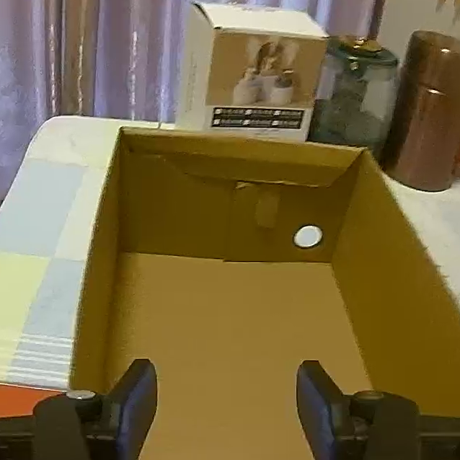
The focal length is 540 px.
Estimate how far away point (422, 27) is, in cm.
117.7
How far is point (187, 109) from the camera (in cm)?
63.1
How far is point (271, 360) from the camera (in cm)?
42.5
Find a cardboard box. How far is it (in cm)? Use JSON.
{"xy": [252, 63], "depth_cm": 56.0}
